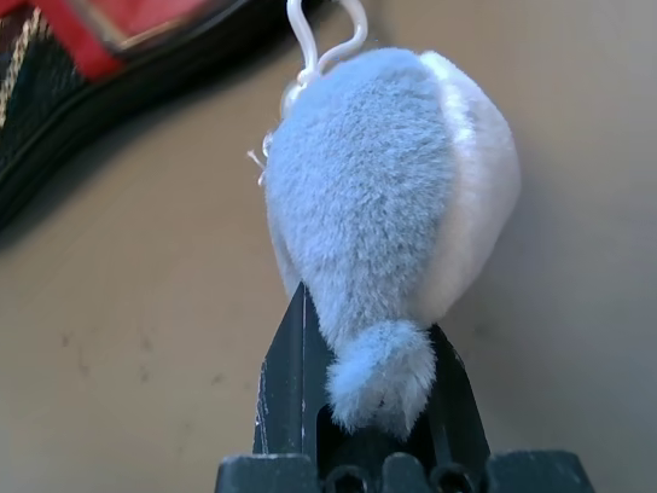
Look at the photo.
- is there a white plastic clip here
Write 1 for yes and 0 for no.
- 1
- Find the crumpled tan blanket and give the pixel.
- I can't find the crumpled tan blanket in this picture.
